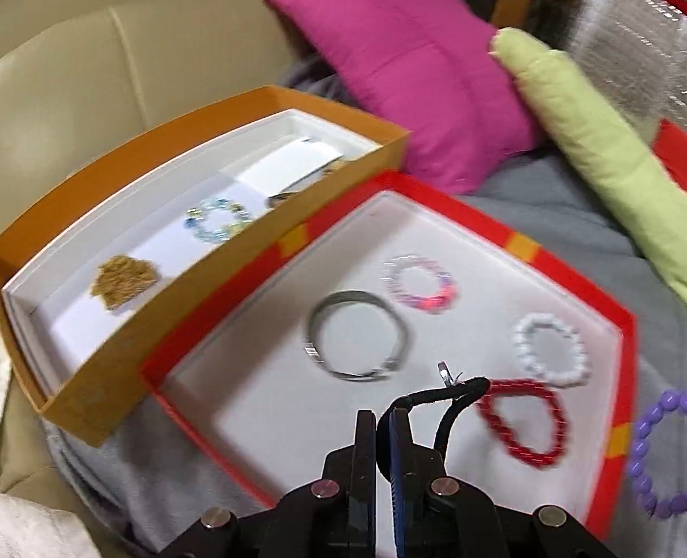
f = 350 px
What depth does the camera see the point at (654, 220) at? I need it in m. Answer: 0.318 metres.
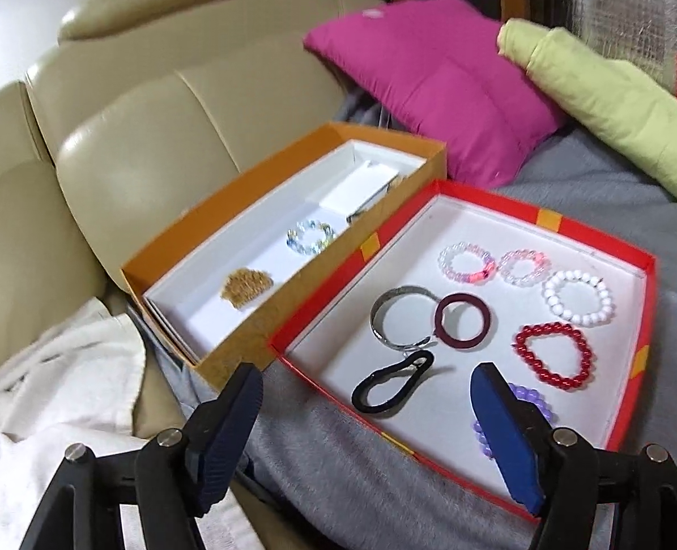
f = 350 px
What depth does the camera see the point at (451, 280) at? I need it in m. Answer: 0.305 metres.
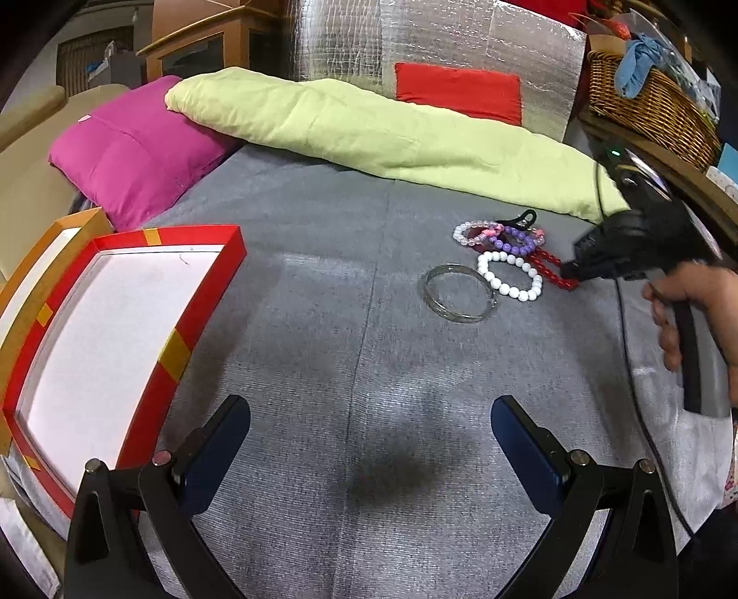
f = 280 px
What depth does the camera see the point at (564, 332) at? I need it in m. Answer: 0.201 metres.
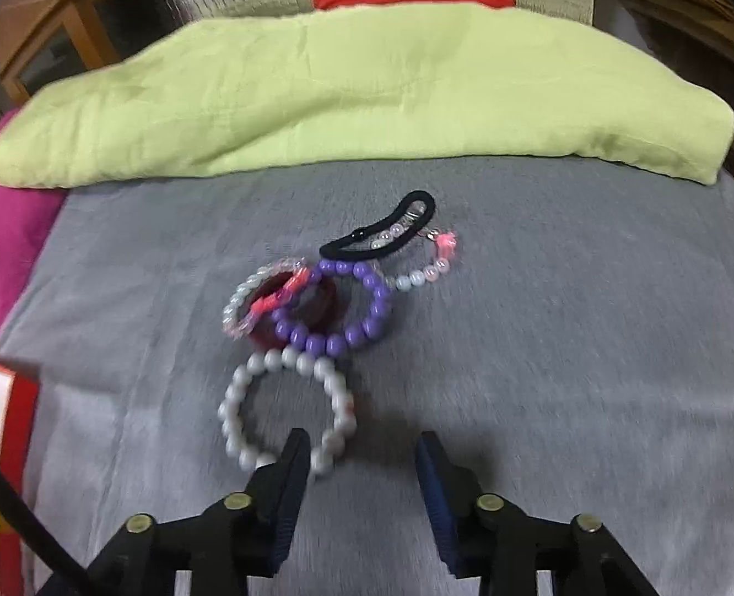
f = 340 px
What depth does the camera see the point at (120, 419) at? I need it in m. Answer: 0.159 metres.
